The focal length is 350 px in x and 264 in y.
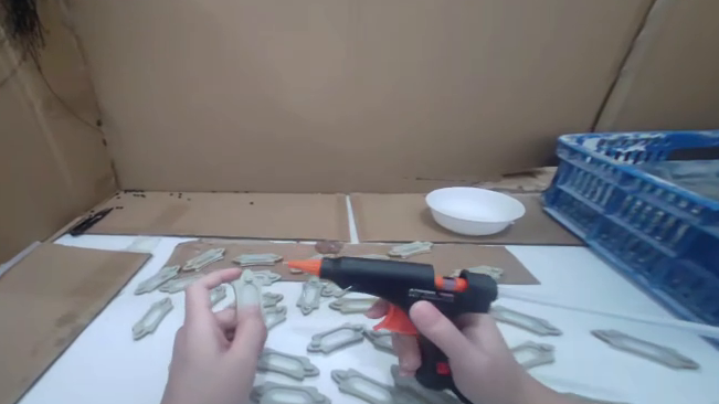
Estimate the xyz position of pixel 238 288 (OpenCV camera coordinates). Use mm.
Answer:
(-93, 89, 257)

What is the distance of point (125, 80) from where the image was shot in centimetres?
48.4

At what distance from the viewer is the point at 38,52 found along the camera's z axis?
0.356 m

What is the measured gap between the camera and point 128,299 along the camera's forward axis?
0.348 meters

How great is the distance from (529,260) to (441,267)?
0.366 feet

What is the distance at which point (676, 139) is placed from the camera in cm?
61.7

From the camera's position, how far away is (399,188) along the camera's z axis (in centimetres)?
65.1

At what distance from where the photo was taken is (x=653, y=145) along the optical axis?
0.620 metres

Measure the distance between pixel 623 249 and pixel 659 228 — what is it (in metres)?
0.061

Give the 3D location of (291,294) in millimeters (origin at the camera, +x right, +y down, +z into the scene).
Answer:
(-76, 136, 382)

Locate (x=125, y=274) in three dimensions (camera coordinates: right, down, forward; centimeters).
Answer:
(-28.8, 12.1, 38.2)

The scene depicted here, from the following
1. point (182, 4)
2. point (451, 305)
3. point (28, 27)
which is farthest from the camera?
point (182, 4)

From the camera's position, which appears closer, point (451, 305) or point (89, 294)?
point (451, 305)

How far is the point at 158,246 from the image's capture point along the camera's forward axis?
44.3 centimetres

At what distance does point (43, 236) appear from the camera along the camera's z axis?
43.8 centimetres

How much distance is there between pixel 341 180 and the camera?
62.4cm

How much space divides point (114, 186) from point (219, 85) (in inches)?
13.06

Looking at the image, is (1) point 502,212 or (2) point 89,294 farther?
(1) point 502,212

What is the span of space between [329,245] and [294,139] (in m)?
0.246

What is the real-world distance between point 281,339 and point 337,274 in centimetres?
15.4

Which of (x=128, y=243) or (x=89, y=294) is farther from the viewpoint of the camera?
(x=128, y=243)

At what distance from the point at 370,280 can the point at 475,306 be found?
61mm

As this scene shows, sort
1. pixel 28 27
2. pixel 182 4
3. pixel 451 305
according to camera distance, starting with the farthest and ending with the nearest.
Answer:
pixel 182 4 → pixel 28 27 → pixel 451 305
